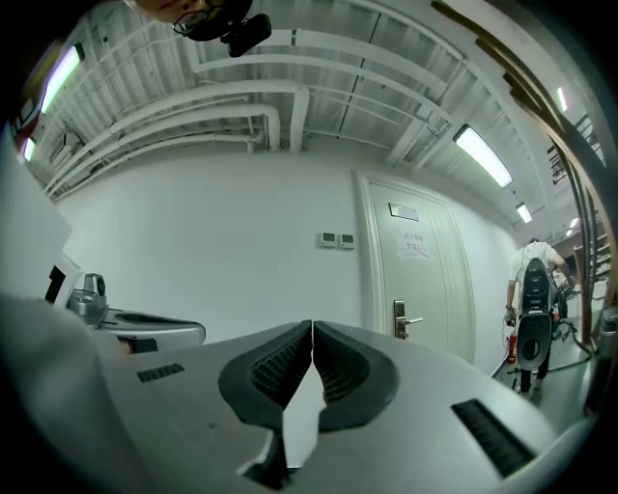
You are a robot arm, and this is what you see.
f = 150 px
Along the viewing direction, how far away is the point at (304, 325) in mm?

101 mm

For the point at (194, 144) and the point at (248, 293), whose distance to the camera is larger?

The point at (194, 144)

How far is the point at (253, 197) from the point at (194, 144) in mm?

960 mm

